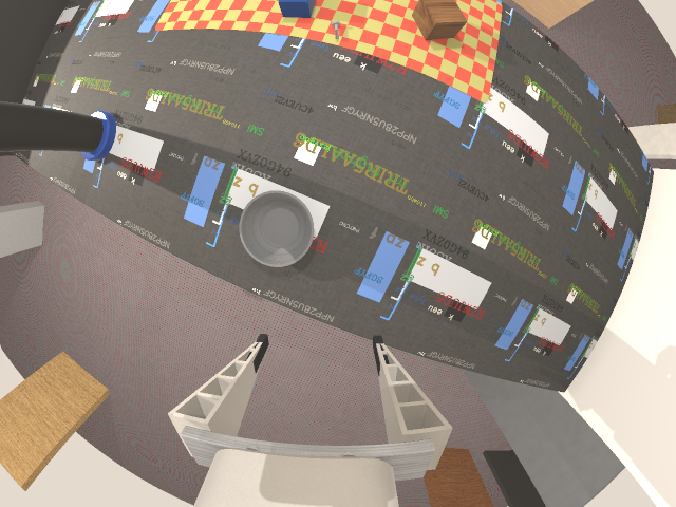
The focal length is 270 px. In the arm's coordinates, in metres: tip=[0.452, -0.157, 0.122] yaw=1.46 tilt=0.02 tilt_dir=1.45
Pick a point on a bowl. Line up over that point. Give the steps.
Bowl: at (276, 228)
Spot straight below the gripper: (328, 265)
Offset right in the picture ≈ -0.068 m
Offset up in the picture ≈ 0.051 m
Picture right, in the arm's axes = (cos(yaw), sin(yaw)) = (cos(1.46), sin(1.46)) = (0.111, 0.994)
Picture up, in the arm's axes = (-sin(yaw), cos(yaw)) = (-0.994, 0.111)
Move = offset right · picture right + offset up · picture up = -0.068 · (0.111, 0.994) + 0.051 · (-0.994, 0.111) = (-0.058, -0.062) m
New position = tip + move = (0.452, -0.157) + (-0.058, -0.062) = (0.394, -0.219) m
Distance to move = √((-0.058)² + (-0.062)²) = 0.085 m
Lined up to begin with (within 0.02 m)? 0.085 ≥ 0.02, so no
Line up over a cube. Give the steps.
Cube: at (438, 18)
Spot straight below the gripper: (328, 265)
Offset right in the picture ≈ 0.146 m
Offset up in the picture ≈ 0.341 m
Picture right, in the arm's axes = (cos(yaw), sin(yaw)) = (cos(1.46), sin(1.46)) = (0.111, 0.994)
Picture up, in the arm's axes = (-sin(yaw), cos(yaw)) = (-0.994, 0.111)
Move = offset right · picture right + offset up · picture up = 0.146 · (0.111, 0.994) + 0.341 · (-0.994, 0.111) = (-0.323, 0.183) m
New position = tip + move = (0.452, -0.157) + (-0.323, 0.183) = (0.129, 0.026) m
Distance to move = √((-0.323)² + 0.183²) = 0.371 m
Lined up to begin with (within 0.02 m)? 0.371 ≥ 0.02, so no
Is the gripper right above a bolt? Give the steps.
Bolt: at (336, 29)
Spot straight below the gripper: (328, 265)
Offset right in the picture ≈ 0.013 m
Offset up in the picture ≈ 0.335 m
Picture right, in the arm's axes = (cos(yaw), sin(yaw)) = (cos(1.46), sin(1.46)) = (0.111, 0.994)
Picture up, in the arm's axes = (-sin(yaw), cos(yaw)) = (-0.994, 0.111)
Move = offset right · picture right + offset up · picture up = 0.013 · (0.111, 0.994) + 0.335 · (-0.994, 0.111) = (-0.332, 0.050) m
New position = tip + move = (0.452, -0.157) + (-0.332, 0.050) = (0.120, -0.107) m
Distance to move = √((-0.332)² + 0.050²) = 0.336 m
Lined up (within 0.02 m)? 0.336 ≥ 0.02, so no
